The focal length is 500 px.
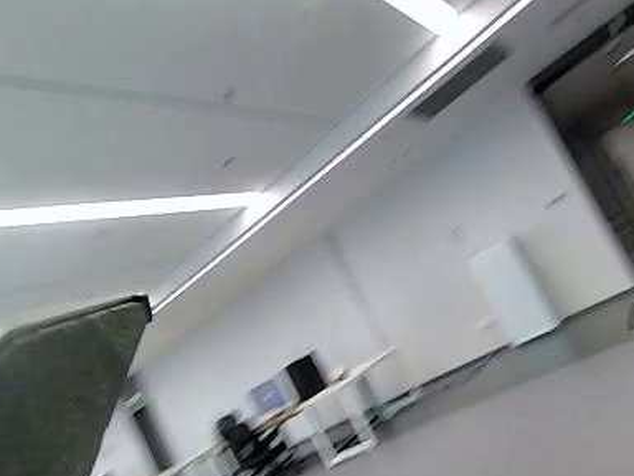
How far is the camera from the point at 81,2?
2.207 meters

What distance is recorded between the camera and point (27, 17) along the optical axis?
7.111ft

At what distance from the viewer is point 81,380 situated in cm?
8.6

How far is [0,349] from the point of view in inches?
3.12
